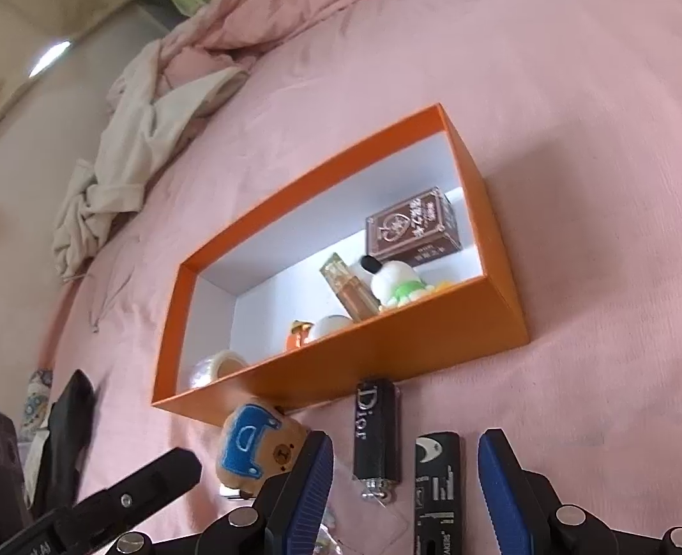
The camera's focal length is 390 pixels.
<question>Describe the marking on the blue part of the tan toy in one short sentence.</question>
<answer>The blue part has a white outlined letter D on it.</answer>
<question>which is deeper the slim black box at 437,532 or the orange box at 378,352
Tell me briefly.</question>
<answer>The orange box lies farther out.</answer>
<question>Is the point at 654,212 further away from the camera than the point at 163,125?</question>
<answer>No.</answer>
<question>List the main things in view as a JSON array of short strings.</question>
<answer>["open orange box", "small brown printed box", "white figurine with a black ear", "roll of tape", "tan bear-like toy", "black Dior item", "black item with white printing", "cream garment", "pink bedding", "gripper fingers"]</answer>
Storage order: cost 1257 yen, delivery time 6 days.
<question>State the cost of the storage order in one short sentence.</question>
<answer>The storage order costs 1257 yen.</answer>
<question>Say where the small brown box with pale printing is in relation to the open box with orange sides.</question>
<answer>Inside the open box</answer>
<question>Find the distance between the crumpled cream garment at 129,160 and the camera. Tell me briefly.</question>
<answer>84.4 centimeters from the camera.</answer>
